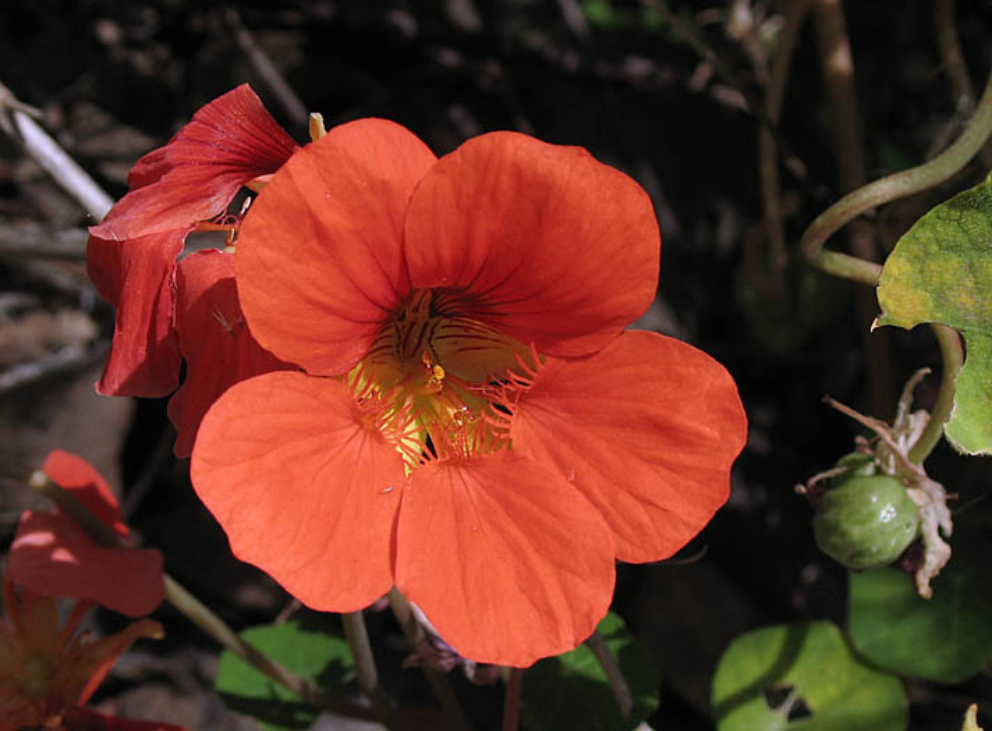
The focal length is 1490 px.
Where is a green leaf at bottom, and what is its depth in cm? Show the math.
Location: (291, 656)
Endpoints: (222, 698), (349, 649)
Span in pixels = √((349 − 222)² + (698 − 649)²) = 136 px
Real span ≈ 1.6 cm
Distance from the camera = focal length × real span / span in pixels = 1490 × 1.6 / 136 = 17.5 cm
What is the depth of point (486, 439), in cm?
14.2
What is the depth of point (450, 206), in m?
0.122
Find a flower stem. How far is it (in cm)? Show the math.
Location: (199, 609)
Endpoints: (27, 478), (372, 720)
Span in pixels = √((372 − 27)² + (720 − 478)²) = 421 px
Real span ≈ 4.4 cm
Distance from the camera = focal length × real span / span in pixels = 1490 × 4.4 / 421 = 15.6 cm
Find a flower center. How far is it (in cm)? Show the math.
Location: (442, 379)
Endpoints: (369, 348), (512, 408)
Span in pixels = √((512 − 369)² + (408 − 348)²) = 155 px
Real span ≈ 1.5 cm
Distance from the camera = focal length × real span / span in pixels = 1490 × 1.5 / 155 = 14.4 cm
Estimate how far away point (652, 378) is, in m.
0.129
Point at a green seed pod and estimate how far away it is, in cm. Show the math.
Location: (865, 521)
Endpoints: (814, 535), (918, 508)
Span in pixels = √((918 − 814)² + (535 − 508)²) = 107 px
Real span ≈ 1.0 cm
Distance from the camera = focal length × real span / span in pixels = 1490 × 1.0 / 107 = 13.9 cm
